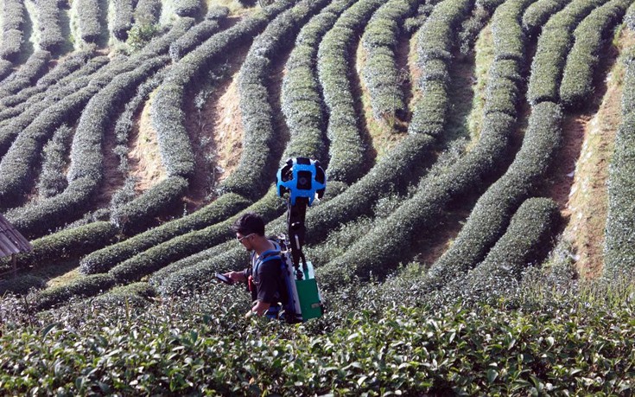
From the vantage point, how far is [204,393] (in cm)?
475

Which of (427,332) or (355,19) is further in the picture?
(355,19)

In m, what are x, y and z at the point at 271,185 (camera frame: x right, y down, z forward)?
(-1.31, -0.37, 19.70)

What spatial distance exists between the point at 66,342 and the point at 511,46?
19.7 m

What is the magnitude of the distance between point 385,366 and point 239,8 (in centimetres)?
2882

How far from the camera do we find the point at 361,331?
556 cm

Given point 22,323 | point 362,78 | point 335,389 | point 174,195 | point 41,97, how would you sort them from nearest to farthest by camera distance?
point 335,389 → point 22,323 → point 174,195 → point 362,78 → point 41,97

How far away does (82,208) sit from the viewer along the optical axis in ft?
64.5

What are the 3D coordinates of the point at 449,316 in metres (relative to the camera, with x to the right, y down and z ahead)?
(1.12, 1.00, 5.88)

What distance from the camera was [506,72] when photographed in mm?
20828

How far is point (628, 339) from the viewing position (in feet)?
19.3

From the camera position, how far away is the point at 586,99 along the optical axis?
18828mm

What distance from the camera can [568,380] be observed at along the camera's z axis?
213 inches

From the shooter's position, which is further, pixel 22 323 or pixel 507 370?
pixel 22 323

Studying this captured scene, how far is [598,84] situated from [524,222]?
756 cm

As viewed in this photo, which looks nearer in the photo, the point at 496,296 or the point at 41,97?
the point at 496,296

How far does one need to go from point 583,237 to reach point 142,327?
10.6 meters

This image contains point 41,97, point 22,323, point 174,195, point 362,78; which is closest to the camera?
point 22,323

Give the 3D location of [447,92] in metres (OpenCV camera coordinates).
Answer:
(4.04, -3.29, 21.38)

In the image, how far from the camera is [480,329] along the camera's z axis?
5.72 meters

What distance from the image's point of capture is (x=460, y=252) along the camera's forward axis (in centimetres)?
1395

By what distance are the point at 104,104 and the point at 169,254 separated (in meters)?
10.7

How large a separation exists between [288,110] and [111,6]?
746 inches
